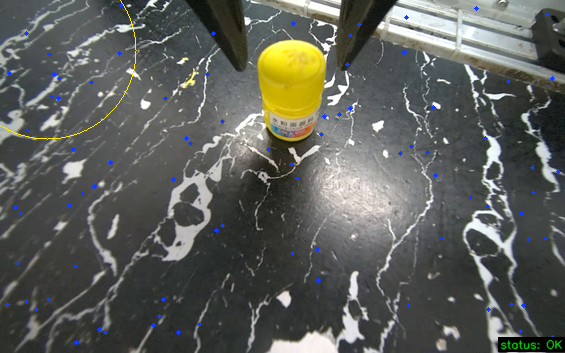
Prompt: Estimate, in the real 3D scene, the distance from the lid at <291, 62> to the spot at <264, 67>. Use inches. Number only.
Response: 0.5

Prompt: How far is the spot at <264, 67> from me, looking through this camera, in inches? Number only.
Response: 3.6

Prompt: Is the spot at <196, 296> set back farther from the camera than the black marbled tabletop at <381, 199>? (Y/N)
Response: N.

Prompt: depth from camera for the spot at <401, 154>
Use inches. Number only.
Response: 4.8

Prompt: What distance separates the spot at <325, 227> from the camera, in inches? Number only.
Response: 4.0

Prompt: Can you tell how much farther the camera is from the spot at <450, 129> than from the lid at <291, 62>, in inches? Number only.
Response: 1.6

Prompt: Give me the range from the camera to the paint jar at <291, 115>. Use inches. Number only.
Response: 4.0

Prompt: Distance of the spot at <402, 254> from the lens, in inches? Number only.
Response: 3.9

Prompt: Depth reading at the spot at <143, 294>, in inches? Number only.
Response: 3.5

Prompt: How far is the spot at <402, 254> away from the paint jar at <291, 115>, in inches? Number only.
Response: 3.4

